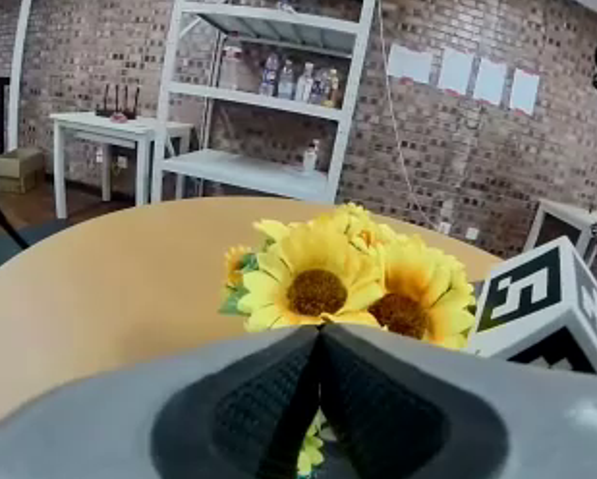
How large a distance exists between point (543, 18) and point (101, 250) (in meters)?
2.855

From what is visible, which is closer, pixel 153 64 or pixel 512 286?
pixel 512 286

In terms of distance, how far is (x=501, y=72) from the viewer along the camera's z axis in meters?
1.587

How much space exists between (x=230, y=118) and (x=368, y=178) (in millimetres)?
1103

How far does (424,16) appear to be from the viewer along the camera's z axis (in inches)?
59.87

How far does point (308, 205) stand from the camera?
0.782m

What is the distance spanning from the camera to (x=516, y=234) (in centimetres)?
204.5

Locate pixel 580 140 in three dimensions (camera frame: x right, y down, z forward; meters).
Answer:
(2.293, -0.725, 1.665)

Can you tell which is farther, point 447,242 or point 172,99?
point 172,99

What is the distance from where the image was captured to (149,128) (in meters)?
1.555

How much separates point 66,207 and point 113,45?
1.403 m

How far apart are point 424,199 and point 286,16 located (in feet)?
5.098

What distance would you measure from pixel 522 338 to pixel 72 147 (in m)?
3.191

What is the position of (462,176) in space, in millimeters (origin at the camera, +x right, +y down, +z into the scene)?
(1219, -441, 1930)

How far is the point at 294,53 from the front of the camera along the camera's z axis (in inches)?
69.42

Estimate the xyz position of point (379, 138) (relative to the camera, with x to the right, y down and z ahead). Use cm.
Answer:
(56.8, -70.5, 190.1)

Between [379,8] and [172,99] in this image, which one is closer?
[379,8]

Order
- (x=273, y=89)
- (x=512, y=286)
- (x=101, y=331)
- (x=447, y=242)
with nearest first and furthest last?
(x=512, y=286) → (x=101, y=331) → (x=447, y=242) → (x=273, y=89)

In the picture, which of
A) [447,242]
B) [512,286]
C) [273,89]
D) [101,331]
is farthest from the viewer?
[273,89]

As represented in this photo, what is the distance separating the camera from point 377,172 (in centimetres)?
199.9

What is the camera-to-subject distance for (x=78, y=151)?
7.445 ft

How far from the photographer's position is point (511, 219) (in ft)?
6.566

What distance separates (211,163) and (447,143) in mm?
1619
